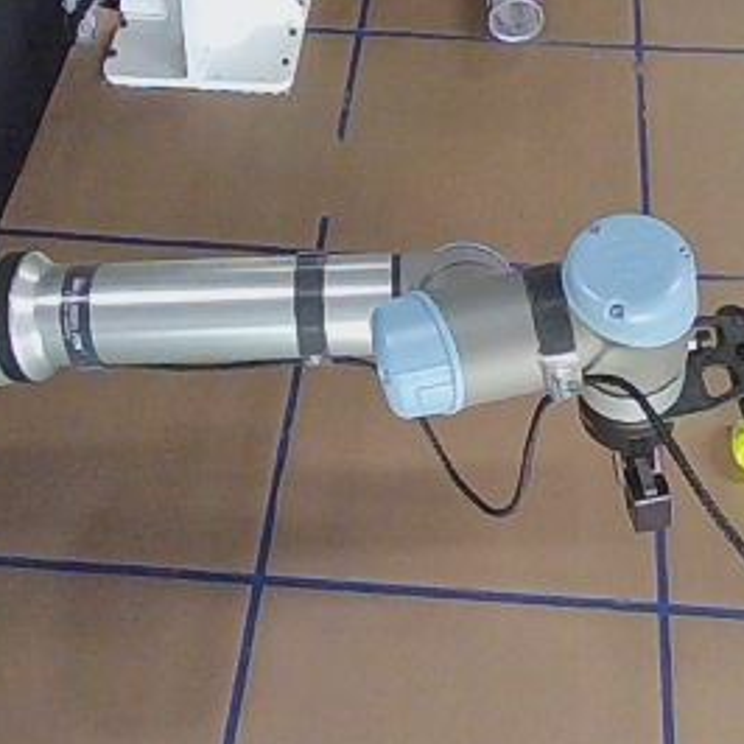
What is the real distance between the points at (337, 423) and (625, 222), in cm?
59.9
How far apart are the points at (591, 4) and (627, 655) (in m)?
0.94
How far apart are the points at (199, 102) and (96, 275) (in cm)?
71.8
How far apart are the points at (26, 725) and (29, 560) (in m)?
0.16
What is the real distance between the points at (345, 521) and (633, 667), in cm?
31.6
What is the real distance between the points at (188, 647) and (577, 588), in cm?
37.8
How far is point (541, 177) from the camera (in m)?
1.32
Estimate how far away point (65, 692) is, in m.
0.96
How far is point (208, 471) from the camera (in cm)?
108.7
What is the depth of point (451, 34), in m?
1.48
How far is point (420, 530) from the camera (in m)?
1.05
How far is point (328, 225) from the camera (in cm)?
127.7
